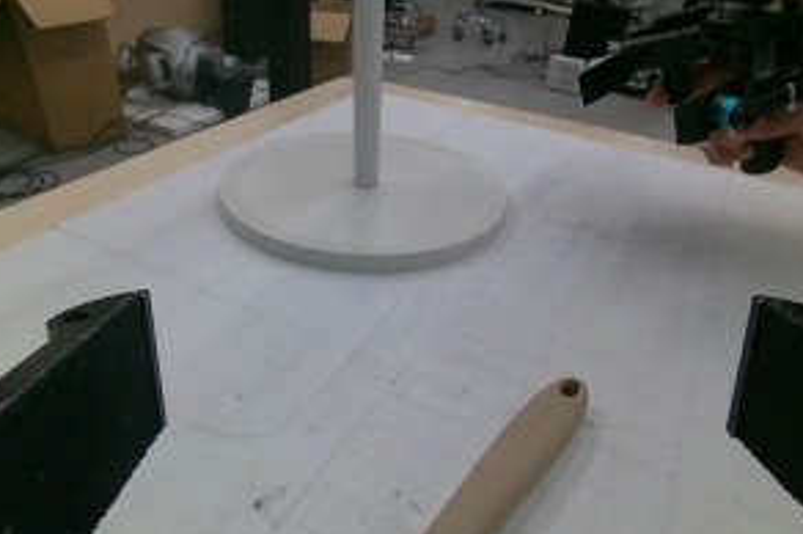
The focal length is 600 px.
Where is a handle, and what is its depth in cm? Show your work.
Pixel: (490, 491)
Edge pixels: (459, 485), (504, 522)
Apparent size = sqrt((504 - 459)**2 + (522 - 485)**2) = 58 px
Actual size ~ 2.0 cm
Distance = focal length * actual size / apparent size = 600 * 2.0 / 58 = 20.7 cm
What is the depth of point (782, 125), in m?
0.356
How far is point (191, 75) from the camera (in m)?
2.321
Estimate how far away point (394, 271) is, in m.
0.365
